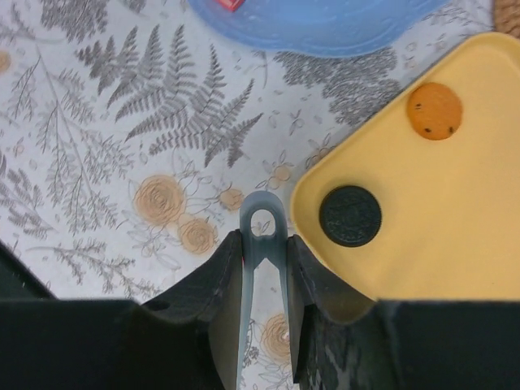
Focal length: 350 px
Keeping the orange cookie at 435,106 where it is, which way must the dark round cookie at 348,210 be moved to reach it, right or left?
Answer:
right
Does the dark round cookie at 348,210 have a width larger than 0.1m?
Answer:
no
On the image's horizontal axis, does the dark round cookie at 348,210 fall left or right of the yellow tray at 492,194?
Answer:
left
Which direction in the image, down or up, should the dark round cookie at 348,210 be moved toward the orange cookie at 435,106?
Answer:
up
In the image, to move the yellow tray at 492,194 to the orange cookie at 435,106, is the direction down or up?
Answer:
up
Is the width of the orange cookie at 435,106 over 0.09m?
Answer:
no
